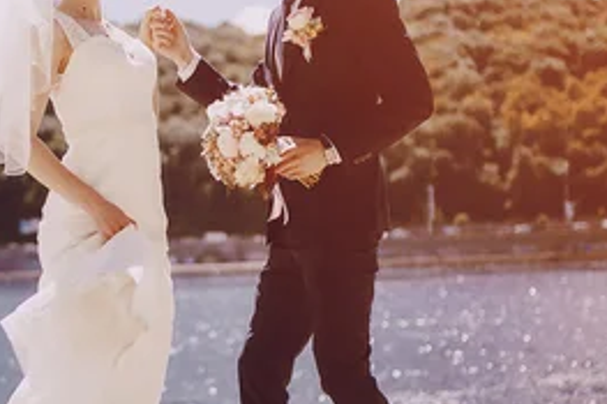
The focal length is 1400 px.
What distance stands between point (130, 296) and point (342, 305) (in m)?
0.75

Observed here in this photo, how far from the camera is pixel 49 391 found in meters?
4.74

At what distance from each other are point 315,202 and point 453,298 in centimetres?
5759

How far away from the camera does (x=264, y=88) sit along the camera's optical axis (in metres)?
4.86

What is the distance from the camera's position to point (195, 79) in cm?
526

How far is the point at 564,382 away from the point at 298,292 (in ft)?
60.5

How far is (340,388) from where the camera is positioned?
496 cm

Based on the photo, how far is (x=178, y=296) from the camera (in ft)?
232

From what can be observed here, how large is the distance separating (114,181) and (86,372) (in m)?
0.69

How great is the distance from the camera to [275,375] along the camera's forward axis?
513 centimetres

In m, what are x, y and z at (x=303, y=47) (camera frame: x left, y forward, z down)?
(0.00, 5.06, -0.55)

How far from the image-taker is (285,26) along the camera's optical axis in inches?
203

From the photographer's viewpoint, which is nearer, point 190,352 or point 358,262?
point 358,262

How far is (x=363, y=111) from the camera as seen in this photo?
16.5 ft

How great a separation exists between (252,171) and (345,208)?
16.1 inches

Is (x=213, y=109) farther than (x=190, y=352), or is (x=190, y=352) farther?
(x=190, y=352)

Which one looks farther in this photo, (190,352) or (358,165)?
(190,352)

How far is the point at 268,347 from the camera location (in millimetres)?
5137

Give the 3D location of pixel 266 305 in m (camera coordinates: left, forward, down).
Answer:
(0.14, 5.18, 0.38)

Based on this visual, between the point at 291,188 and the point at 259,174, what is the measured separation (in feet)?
0.89

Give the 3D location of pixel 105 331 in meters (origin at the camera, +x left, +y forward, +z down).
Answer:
(0.68, 4.77, 0.44)
